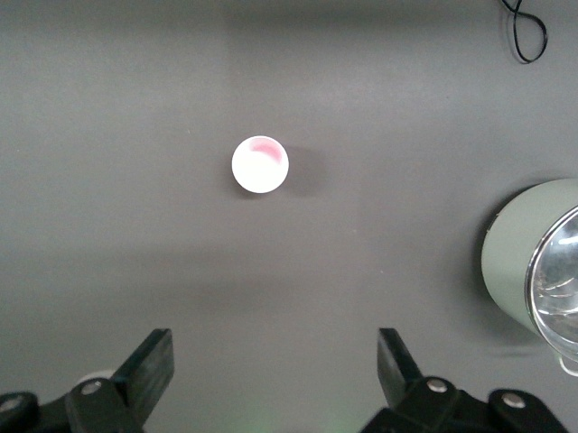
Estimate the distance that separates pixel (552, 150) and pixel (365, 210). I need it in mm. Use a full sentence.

The 3D distance between pixel (552, 150) and pixel (365, 210) comes to 314 mm.

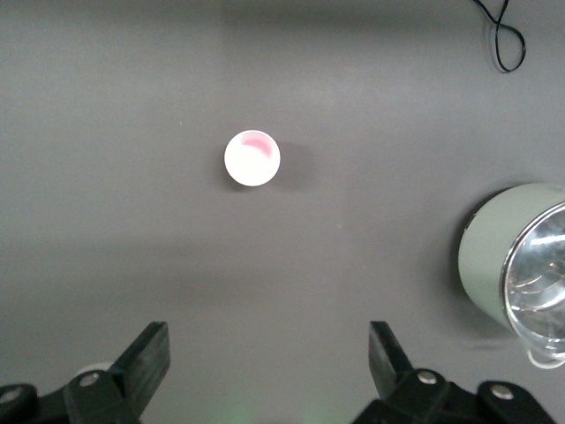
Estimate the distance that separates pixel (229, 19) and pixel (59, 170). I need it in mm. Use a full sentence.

The 3D distance between pixel (229, 19) and pixel (59, 170) comes to 357 mm.

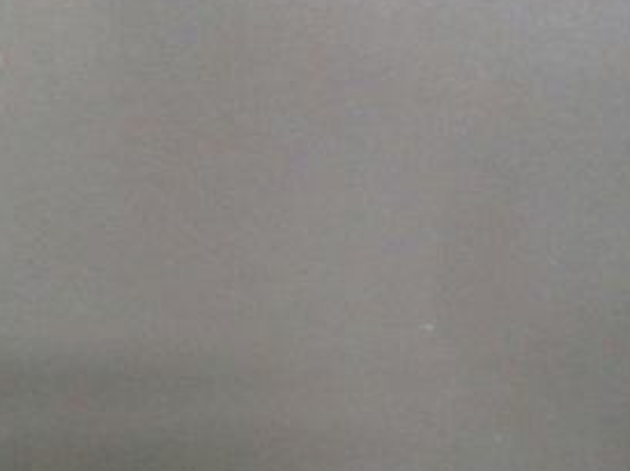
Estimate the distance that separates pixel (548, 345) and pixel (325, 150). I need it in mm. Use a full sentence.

The 3D distance between pixel (548, 345) and pixel (325, 150) comes to 189 mm.

